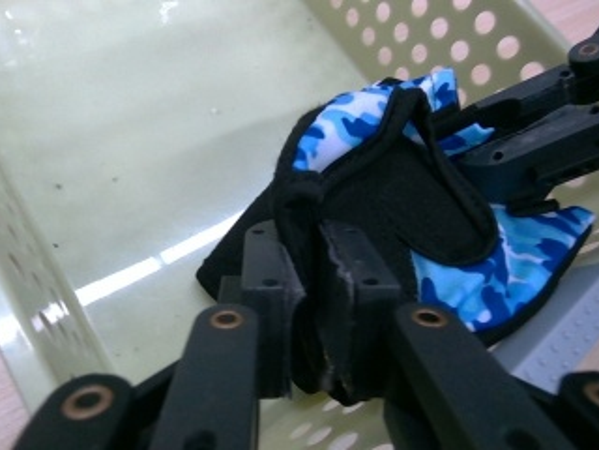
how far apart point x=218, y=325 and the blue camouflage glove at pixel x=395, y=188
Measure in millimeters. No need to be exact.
Approx. 59mm
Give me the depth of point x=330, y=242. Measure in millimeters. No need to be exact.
Approx. 87mm
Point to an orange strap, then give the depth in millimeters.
The camera can't see the orange strap from here.
